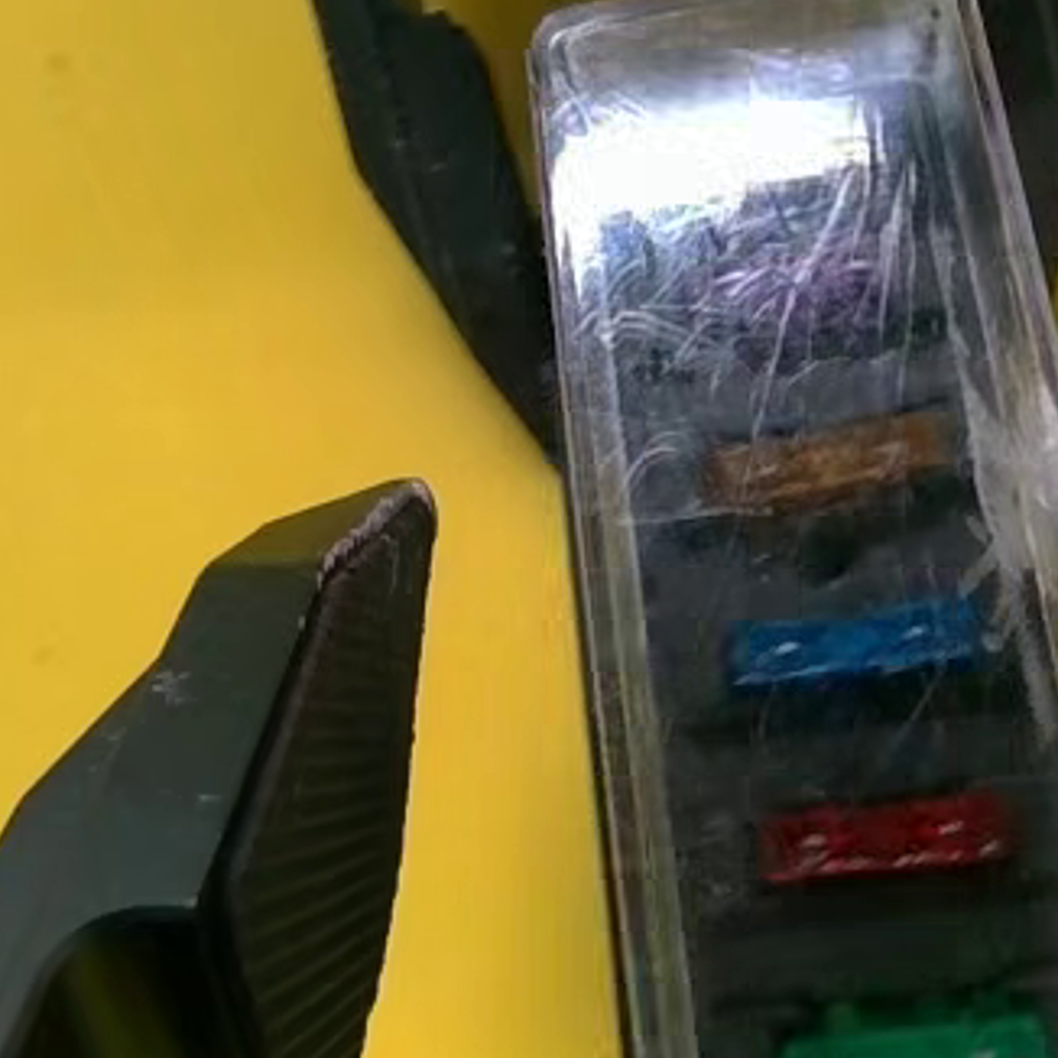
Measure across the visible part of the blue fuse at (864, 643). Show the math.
Real size ≈ 1.9 cm
Edges: (732, 661), (980, 629)
Apparent size = √((980 − 732)² + (661 − 629)²) = 250 px
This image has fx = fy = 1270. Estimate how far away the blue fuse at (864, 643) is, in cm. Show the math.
Distance = focal length × real size ÷ apparent size = 1270 × 1.9 ÷ 250 = 9.7 cm
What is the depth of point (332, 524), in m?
0.099
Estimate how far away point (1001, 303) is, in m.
0.103
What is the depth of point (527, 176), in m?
0.149
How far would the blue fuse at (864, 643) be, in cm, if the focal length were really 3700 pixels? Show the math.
Distance = focal length × real size ÷ apparent size = 3700 × 1.9 ÷ 250 = 28.1 cm
